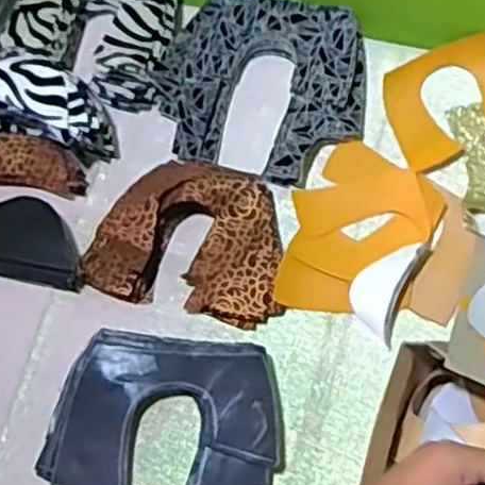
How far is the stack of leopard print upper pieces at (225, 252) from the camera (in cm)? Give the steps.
Endpoints: (83, 254), (281, 254)
True size ≈ 17.9 cm
Size in the image = 281 - 83 = 198 px
Focal length ≈ 760 px
Depth = focal length × true size / size in the image = 760 × 17.9 / 198 = 68.7 cm
